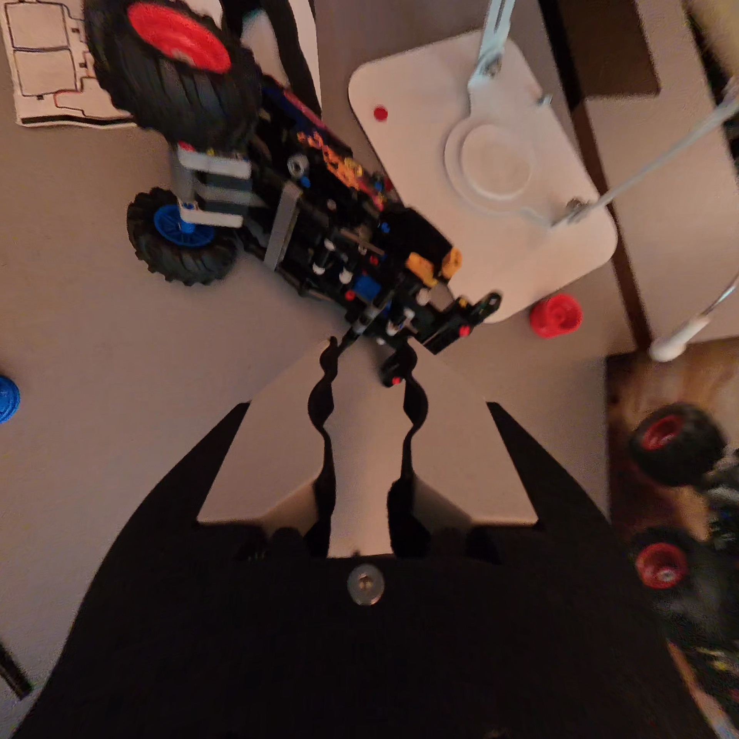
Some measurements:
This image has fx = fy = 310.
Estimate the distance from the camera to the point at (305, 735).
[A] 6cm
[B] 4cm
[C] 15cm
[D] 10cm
B
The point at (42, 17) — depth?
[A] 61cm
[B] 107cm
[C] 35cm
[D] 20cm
D
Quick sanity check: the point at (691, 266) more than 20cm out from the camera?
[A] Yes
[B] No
A
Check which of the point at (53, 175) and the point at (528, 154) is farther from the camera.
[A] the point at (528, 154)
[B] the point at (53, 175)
A
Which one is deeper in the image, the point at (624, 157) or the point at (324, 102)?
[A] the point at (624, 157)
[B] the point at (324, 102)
A
